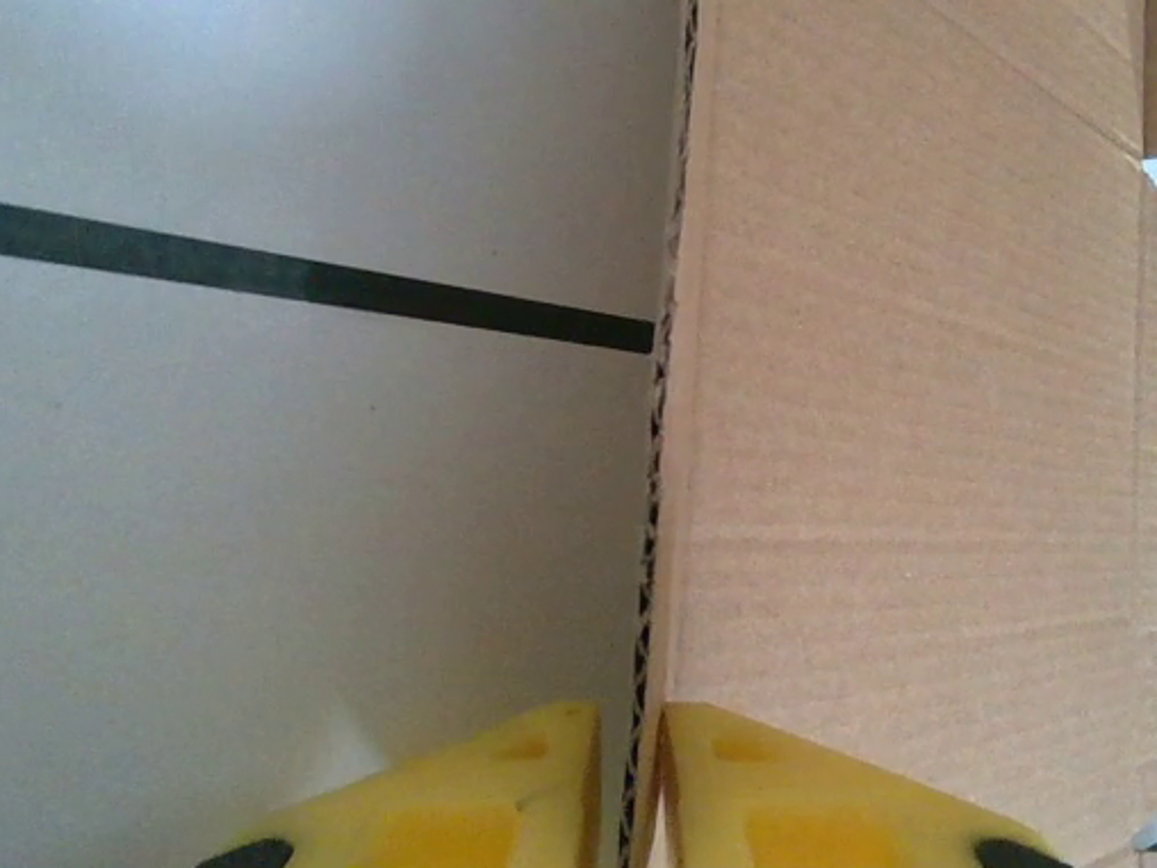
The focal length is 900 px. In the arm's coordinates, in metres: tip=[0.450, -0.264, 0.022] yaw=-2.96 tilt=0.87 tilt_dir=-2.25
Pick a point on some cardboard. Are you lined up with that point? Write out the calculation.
Cardboard: pixel (955, 363)
Where the gripper would land if lowered vertically: (569, 723)
Error right in the picture ≈ 0.073 m
Error up in the picture ≈ 0.045 m
Picture right, in the arm's axes = (cos(yaw), sin(yaw)) = (cos(-2.96), sin(-2.96)) = (-0.984, -0.181)
Picture up, in the arm's axes = (-sin(yaw), cos(yaw)) = (0.181, -0.984)
Move = error right × picture right + error up × picture up = 0.073 × (-0.984, -0.181) + 0.045 × (0.181, -0.984) = (-0.064, -0.057) m
New position = tip + move = (0.450, -0.264) + (-0.064, -0.057) = (0.386, -0.321) m
Length of the move = √((-0.064)² + (-0.057)²) = 0.086 m
Lined up (within 0.02 m)? 0.086 ≥ 0.02, so no
